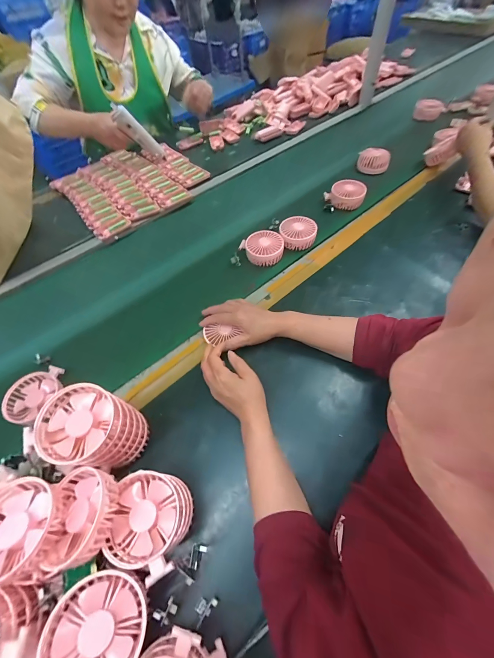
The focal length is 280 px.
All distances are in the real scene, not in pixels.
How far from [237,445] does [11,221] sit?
0.777 m

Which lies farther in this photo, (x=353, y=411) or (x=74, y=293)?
(x=74, y=293)

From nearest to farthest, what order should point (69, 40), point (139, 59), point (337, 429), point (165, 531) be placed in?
point (165, 531)
point (337, 429)
point (69, 40)
point (139, 59)

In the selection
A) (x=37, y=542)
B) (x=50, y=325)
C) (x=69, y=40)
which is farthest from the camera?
(x=69, y=40)

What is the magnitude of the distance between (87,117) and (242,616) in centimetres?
123.5

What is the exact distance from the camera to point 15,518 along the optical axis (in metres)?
0.292

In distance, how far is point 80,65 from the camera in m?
0.890

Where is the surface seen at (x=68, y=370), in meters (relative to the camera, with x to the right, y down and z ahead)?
(-0.416, 0.096, 0.650)

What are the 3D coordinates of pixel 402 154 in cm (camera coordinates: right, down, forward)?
(52.8, -59.3, 94.7)

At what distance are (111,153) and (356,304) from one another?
3.365 feet

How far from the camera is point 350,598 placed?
0.653 ft

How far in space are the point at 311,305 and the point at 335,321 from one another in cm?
9.9

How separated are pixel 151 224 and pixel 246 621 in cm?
83.5

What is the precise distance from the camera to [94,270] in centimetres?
67.8

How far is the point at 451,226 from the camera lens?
2.214 ft

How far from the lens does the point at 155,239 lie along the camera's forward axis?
0.762m

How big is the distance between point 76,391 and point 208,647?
13.41 inches

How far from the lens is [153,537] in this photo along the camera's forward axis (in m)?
0.323

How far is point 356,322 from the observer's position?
1.625 ft

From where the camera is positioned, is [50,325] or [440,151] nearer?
[50,325]

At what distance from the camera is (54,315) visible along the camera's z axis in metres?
0.640

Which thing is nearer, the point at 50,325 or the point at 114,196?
the point at 50,325

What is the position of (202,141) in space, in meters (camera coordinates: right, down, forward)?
(-0.165, -0.696, 1.034)
